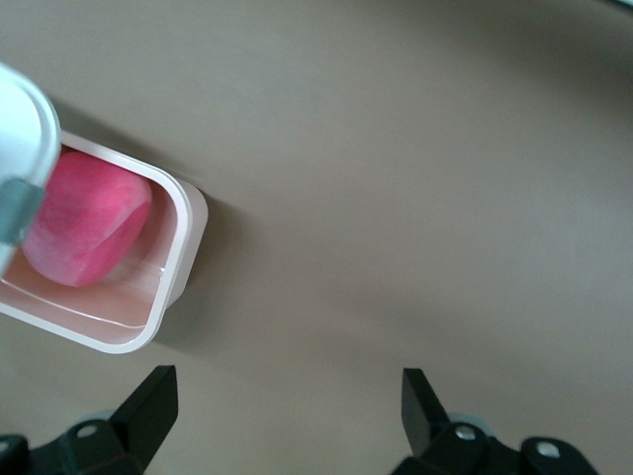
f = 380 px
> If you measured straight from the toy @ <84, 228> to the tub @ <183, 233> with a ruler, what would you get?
0.133 m.
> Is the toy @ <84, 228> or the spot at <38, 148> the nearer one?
The spot at <38, 148>.
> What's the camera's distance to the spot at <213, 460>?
0.630 m.
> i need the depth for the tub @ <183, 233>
0.433 m.
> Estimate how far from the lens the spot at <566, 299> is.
0.558 m.
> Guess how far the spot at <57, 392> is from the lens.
0.633 m.
